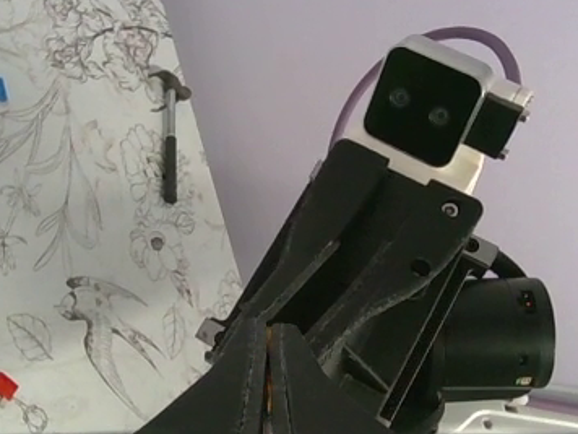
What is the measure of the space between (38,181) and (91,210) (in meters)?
0.065

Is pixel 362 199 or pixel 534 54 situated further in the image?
pixel 534 54

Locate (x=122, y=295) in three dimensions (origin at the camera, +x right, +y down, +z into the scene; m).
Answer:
(-0.152, 0.071, 0.573)

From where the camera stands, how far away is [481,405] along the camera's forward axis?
352 mm

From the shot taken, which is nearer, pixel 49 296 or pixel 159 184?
pixel 49 296

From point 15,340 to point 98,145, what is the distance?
0.726 ft

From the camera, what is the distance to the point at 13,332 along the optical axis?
44.5 centimetres

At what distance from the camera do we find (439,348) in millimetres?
293

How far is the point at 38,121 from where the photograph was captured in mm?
531

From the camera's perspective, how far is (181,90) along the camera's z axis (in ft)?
2.502

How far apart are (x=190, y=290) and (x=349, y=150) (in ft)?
1.555

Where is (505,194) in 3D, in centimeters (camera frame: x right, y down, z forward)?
(25.8, -2.6, 76.4)

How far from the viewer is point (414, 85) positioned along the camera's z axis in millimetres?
262

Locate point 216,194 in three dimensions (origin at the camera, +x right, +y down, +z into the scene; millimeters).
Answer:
(-92, -28, 808)

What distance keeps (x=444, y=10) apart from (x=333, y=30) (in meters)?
0.129

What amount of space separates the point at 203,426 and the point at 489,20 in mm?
738

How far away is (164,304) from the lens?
63.4 centimetres

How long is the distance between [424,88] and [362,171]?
0.162 feet

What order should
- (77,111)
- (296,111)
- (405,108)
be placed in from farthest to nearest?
(296,111)
(77,111)
(405,108)

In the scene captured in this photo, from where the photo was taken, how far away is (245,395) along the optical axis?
0.309 ft

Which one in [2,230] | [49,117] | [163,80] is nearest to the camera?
[2,230]

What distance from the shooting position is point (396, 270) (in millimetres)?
205
